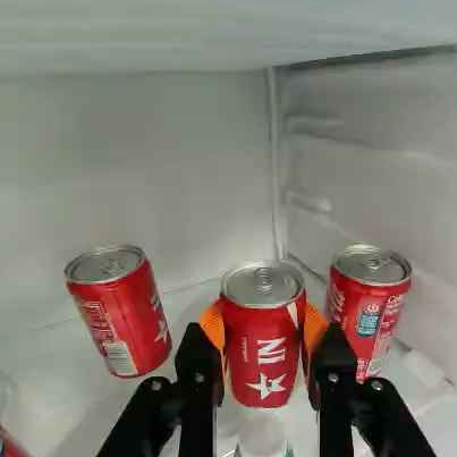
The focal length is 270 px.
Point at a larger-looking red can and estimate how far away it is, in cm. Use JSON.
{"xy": [369, 276], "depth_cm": 18.4}
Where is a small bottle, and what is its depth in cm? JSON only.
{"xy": [262, 456], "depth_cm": 21.3}
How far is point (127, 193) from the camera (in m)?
0.30
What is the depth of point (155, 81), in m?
0.27
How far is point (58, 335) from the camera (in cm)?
31.9
